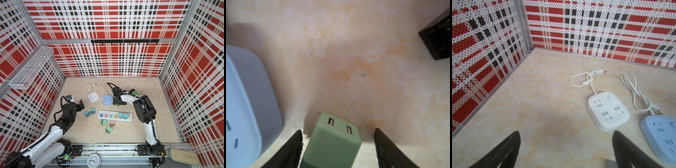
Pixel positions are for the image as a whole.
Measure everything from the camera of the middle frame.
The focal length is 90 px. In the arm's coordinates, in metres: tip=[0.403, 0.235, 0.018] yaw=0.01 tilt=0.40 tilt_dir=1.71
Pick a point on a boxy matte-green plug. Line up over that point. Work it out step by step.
Boxy matte-green plug: at (332, 145)
Going straight down, the gripper lands at: (336, 135)
Error right in the image ≈ -0.002 m
Error up in the image ≈ 0.007 m (as if seen from straight overhead; perspective puts the point's pixel below the landing spot)
Image right, in the arm's axes = (cos(yaw), sin(yaw)) = (cos(0.01), sin(0.01)) = (1.000, 0.010)
Image up, in the arm's axes = (-sin(yaw), cos(yaw)) = (-0.010, 1.000)
Move = error right × image right + error up × image up = -0.002 × (1.000, 0.010) + 0.007 × (-0.010, 1.000) = (-0.002, 0.007) m
Goal = tip + move = (0.403, 0.235) + (-0.002, 0.007) = (0.401, 0.242) m
Distance to move = √((-0.002)² + 0.007²) = 0.007 m
Lined up already (within 0.02 m)? 0.007 < 0.02, so yes
